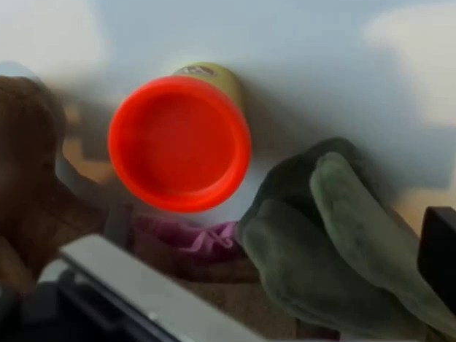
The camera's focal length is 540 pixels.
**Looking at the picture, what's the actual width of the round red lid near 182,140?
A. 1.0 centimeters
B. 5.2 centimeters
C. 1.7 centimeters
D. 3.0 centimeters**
B

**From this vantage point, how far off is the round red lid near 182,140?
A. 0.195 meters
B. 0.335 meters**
A

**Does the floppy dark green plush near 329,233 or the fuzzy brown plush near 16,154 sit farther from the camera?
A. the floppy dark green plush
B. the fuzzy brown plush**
B

